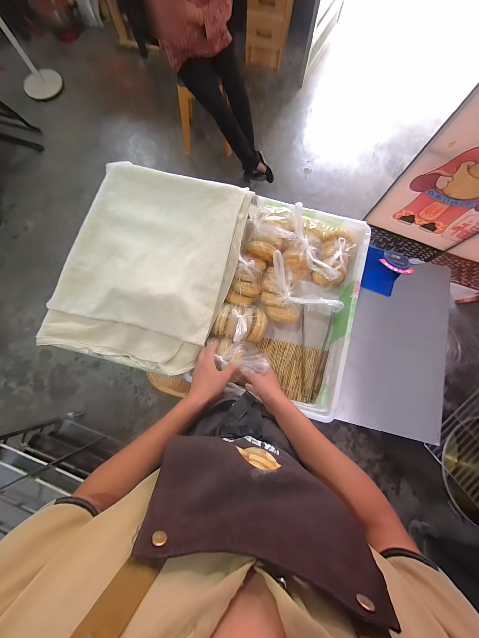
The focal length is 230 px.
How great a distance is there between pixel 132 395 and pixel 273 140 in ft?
7.361

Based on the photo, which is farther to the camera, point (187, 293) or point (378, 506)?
point (187, 293)

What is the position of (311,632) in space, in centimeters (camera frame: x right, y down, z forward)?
(5.1, 22.3, 16.5)

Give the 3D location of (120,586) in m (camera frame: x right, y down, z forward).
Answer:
(-0.096, 0.217, 0.187)

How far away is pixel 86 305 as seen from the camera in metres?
0.660

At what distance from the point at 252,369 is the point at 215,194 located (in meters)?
0.548

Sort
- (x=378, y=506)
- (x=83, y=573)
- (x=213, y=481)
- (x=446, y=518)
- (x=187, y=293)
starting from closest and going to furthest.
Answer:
(x=83, y=573)
(x=213, y=481)
(x=378, y=506)
(x=187, y=293)
(x=446, y=518)

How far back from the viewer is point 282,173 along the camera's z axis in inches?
73.72

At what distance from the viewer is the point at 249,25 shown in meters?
1.847

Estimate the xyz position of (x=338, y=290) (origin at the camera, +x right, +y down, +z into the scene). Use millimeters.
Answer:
(336, -98, 783)

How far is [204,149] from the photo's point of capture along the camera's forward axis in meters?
1.931

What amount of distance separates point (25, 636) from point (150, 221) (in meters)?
0.785

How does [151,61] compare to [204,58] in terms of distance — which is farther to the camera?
[151,61]

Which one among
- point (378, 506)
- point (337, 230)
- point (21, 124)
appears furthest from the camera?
point (21, 124)

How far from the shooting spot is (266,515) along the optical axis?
0.862ft

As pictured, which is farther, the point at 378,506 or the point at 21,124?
the point at 21,124

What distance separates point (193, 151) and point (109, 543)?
237.1 centimetres

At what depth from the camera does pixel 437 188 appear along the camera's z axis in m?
1.042

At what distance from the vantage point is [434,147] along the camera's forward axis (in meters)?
0.913

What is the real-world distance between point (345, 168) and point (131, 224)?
2.048 meters

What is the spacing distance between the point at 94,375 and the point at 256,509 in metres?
1.588

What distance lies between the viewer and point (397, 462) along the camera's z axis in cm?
143.9

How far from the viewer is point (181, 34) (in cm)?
121.3
